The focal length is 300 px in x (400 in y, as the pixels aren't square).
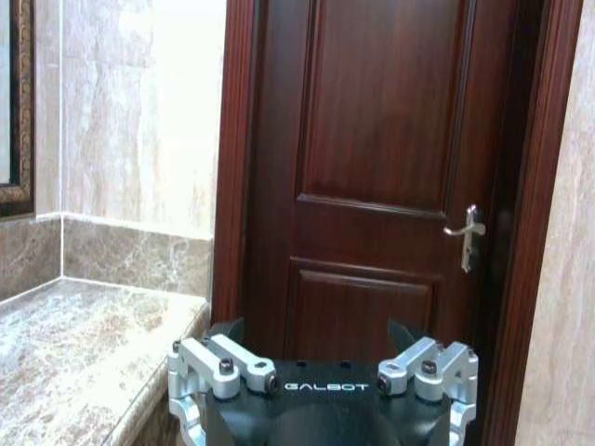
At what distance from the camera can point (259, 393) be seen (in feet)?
0.420

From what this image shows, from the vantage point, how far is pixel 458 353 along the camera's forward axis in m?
0.134

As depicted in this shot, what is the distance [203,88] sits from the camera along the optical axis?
0.727m

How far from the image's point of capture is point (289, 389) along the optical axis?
129 millimetres

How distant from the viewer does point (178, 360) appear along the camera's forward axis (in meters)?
0.153

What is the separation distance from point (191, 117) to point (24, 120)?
1.082 feet

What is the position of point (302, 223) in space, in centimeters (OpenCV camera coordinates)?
(0.8, -0.8, 83.4)

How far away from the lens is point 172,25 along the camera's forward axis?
715mm

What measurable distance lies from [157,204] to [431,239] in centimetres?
72.2

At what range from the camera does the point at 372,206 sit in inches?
32.69

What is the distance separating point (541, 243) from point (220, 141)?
78.7 centimetres

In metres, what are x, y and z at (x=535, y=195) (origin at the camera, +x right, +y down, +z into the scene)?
(0.563, -0.057, 0.720)

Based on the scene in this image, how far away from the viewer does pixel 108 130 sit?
735 mm

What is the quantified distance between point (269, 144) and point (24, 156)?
0.525 meters

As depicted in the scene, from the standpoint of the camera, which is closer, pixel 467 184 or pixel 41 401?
pixel 41 401

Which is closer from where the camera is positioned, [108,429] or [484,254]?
[108,429]

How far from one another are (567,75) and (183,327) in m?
0.951

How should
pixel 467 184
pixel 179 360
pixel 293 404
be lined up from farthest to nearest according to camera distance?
pixel 467 184 → pixel 179 360 → pixel 293 404

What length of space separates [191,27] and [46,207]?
0.462 metres

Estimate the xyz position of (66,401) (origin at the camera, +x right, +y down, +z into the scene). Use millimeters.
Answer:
(-313, 176, 409)

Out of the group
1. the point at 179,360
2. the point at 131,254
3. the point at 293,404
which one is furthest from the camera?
the point at 131,254

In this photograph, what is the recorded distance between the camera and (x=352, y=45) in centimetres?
79.1
